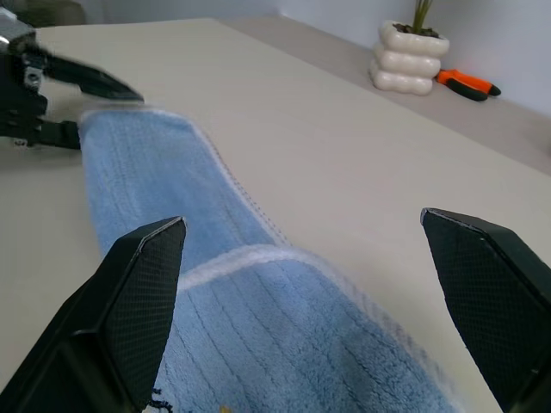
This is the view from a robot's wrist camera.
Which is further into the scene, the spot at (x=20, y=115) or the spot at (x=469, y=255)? the spot at (x=20, y=115)
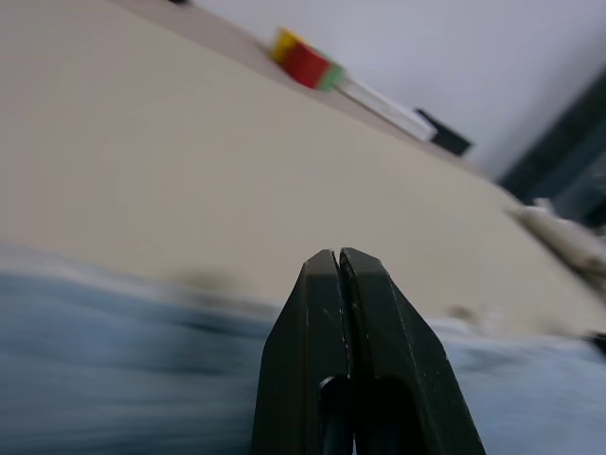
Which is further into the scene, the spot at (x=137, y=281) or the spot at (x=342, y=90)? the spot at (x=342, y=90)
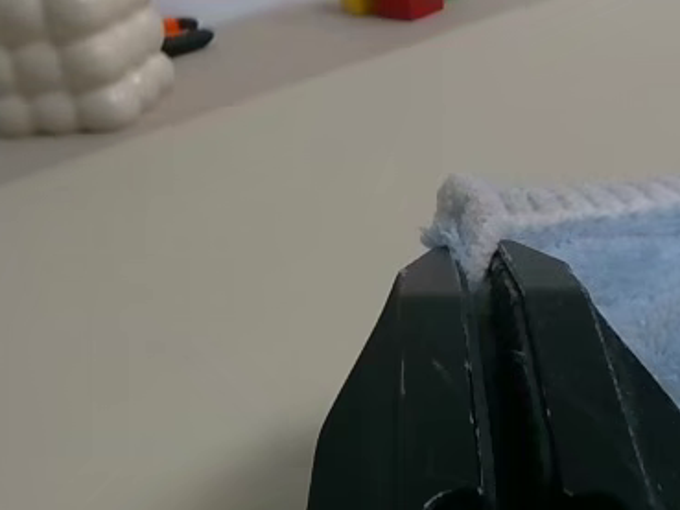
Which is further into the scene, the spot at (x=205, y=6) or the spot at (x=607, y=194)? the spot at (x=205, y=6)
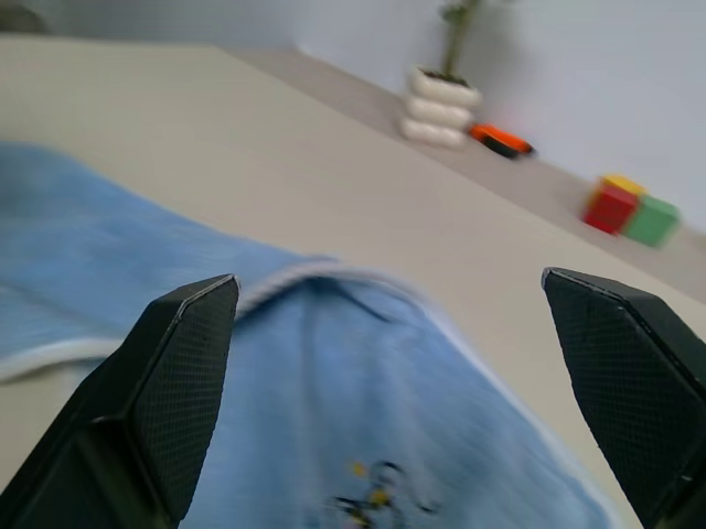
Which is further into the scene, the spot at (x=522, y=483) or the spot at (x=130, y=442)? the spot at (x=522, y=483)
